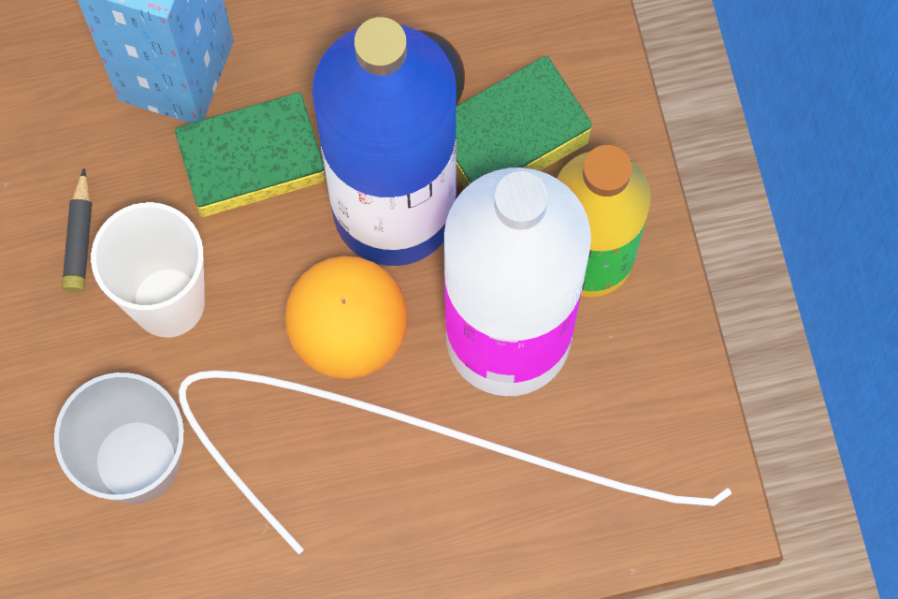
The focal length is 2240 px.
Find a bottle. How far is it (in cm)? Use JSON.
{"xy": [514, 279], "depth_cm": 131.5}
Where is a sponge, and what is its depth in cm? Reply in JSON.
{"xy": [251, 154], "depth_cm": 157.4}
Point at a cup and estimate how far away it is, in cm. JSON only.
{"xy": [152, 267], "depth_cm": 156.7}
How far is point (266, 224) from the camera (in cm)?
159.1
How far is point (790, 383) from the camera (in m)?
2.29
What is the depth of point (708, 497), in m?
1.54
